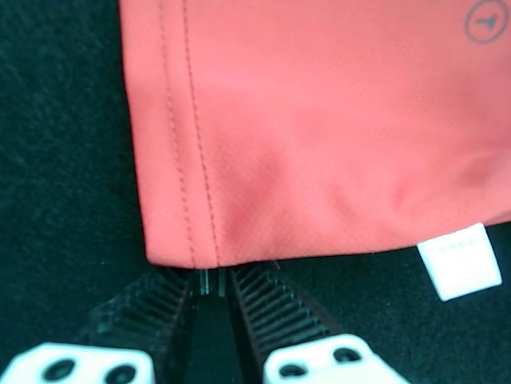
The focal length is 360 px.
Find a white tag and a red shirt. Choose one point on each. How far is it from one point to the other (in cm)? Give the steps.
White tag: at (459, 261), depth ≈ 12.3 cm
Red shirt: at (320, 119), depth ≈ 11.1 cm
Gap in the image plane ≈ 6.7 cm
Depth gap = 12.3 - 11.1 = 1.2 cm
Distance = sqrt(gap in the image plane^2 + depth gap^2) = sqrt(6.7^2 + 1.2^2) = 6.8 cm
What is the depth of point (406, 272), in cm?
12.4
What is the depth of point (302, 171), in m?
0.11
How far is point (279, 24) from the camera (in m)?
0.10
